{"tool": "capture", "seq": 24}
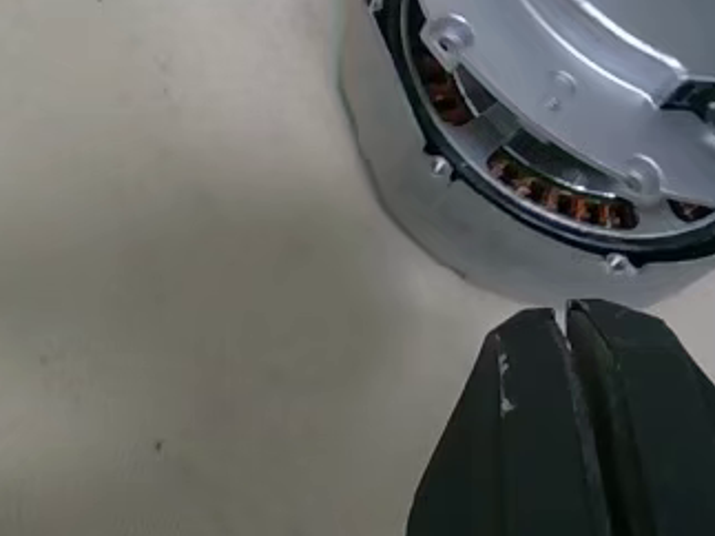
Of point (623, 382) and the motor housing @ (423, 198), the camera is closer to point (623, 382).
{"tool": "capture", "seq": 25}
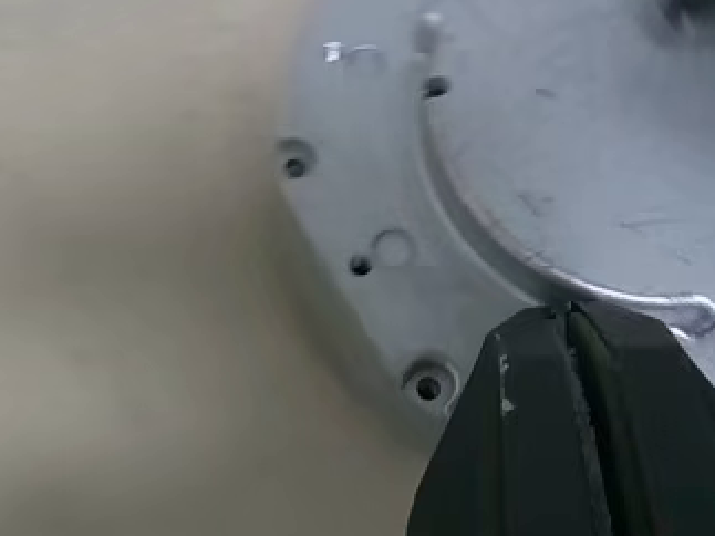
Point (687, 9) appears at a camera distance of 4.7 inches.
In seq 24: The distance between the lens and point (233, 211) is 5.8 inches.
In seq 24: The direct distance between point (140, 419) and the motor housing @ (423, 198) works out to 2.2 inches.
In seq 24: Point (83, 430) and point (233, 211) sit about 1.6 inches from each other.
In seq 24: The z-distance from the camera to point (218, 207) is 5.7 inches.
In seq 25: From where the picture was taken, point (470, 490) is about 2.6 inches away.
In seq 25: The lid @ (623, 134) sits 4.5 inches from the camera.
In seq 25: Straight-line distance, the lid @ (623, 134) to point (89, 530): 3.4 inches.
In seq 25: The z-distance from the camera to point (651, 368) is 2.9 inches.
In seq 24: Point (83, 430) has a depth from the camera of 5.0 inches.
